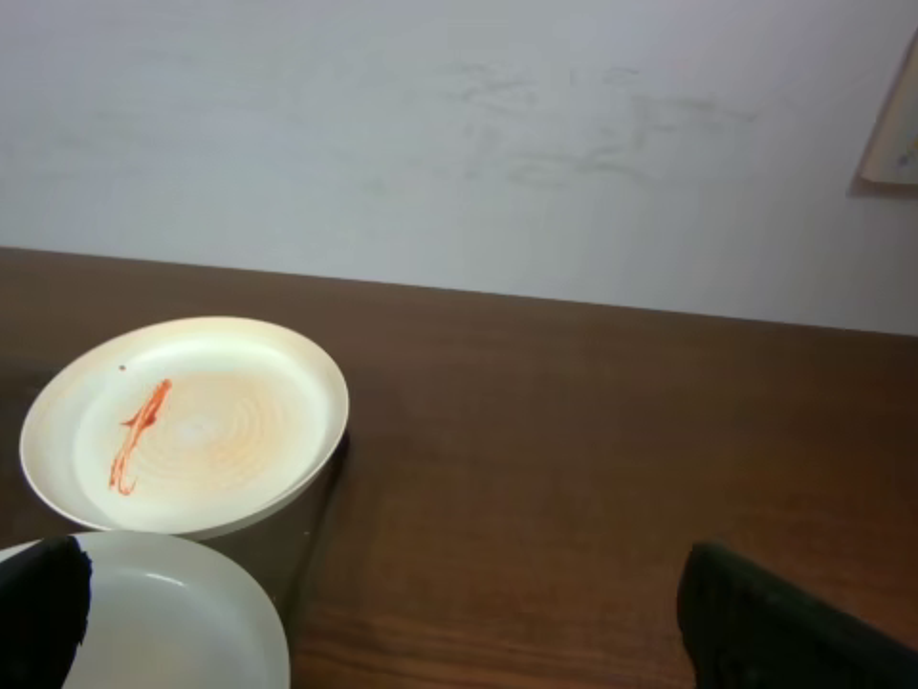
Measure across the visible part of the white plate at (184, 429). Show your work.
Physical size ≈ 18.5 cm
Edge pixels: (23, 427), (343, 427)
Apparent size = 343 - 23 = 320 px
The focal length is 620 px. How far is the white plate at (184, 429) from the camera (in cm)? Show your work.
Distance from the camera = focal length × physical size / apparent size = 620 × 18.5 / 320 = 35.8 cm
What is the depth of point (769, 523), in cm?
35.2
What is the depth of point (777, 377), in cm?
49.7
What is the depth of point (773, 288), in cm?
57.9
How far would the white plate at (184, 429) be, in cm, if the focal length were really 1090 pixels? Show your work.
Distance from the camera = focal length × physical size / apparent size = 1090 × 18.5 / 320 = 63.0 cm
